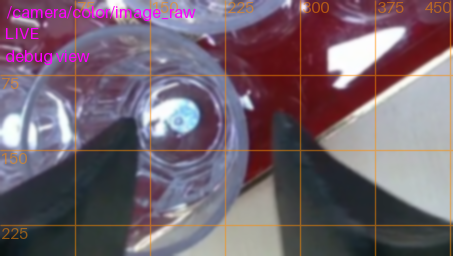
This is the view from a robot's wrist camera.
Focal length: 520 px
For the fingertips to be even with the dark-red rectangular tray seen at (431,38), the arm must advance 50 millimeters.
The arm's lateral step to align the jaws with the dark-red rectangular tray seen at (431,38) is 83 millimeters to the right.
